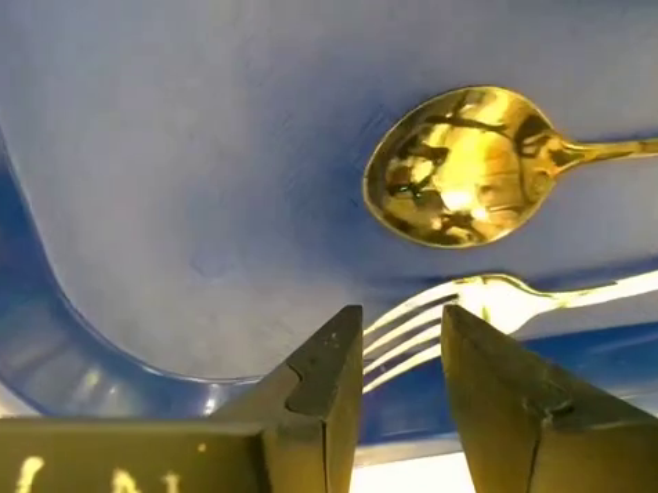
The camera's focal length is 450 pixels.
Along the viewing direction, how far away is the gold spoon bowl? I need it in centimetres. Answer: 11.1
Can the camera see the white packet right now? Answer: No.
